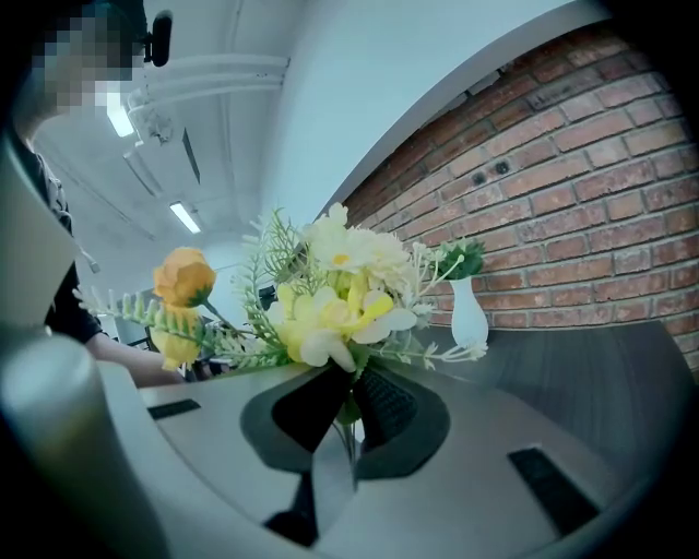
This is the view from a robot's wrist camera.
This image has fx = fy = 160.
Relative to the camera, the point at <221, 144> sits at a depth of 149.2 cm.
The camera is separated from the point at <334, 185> by 69.1 cm.
For the point at <386, 127> versus the point at <377, 170>, closer to the camera is the point at <386, 127>.
Relative to the camera, the point at <454, 202> sits at a depth of 43.0 cm.
The point at <462, 284> lies at roughly 38.0 cm from the camera.
The point at <249, 140> and the point at <386, 127> sit about 234.7 cm from each other.
The estimated distance from the point at <221, 144> to the point at <377, 170> is 238.5 cm.
Measured from the camera, the point at <249, 140> is 162.7 cm away.
